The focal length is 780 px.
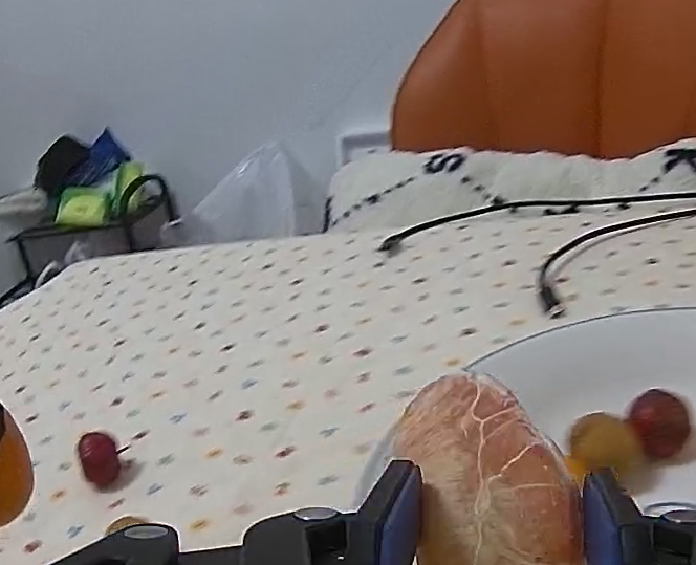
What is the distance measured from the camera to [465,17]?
91.2cm

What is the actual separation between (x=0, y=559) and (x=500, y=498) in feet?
0.880

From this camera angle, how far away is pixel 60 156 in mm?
1932

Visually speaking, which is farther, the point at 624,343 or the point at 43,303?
the point at 43,303

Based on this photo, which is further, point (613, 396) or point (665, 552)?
point (613, 396)

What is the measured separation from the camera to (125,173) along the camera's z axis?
1917mm

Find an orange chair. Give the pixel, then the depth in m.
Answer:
[595,63], 0.844 m

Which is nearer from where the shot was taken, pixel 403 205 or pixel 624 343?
pixel 624 343

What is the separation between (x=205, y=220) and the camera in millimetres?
1728

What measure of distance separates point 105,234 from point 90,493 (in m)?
1.666

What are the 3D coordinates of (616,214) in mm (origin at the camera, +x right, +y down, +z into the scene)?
(180, -47, 506)

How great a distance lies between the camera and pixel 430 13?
164.5cm

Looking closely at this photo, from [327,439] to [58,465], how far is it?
14.2 cm

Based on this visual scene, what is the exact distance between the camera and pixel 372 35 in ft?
5.598

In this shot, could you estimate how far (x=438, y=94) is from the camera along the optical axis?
90.8 cm

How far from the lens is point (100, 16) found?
6.209 feet

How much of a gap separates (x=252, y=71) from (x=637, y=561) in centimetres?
184.3

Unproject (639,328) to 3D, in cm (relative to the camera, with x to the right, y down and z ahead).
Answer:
(11.5, 1.8, 29.5)
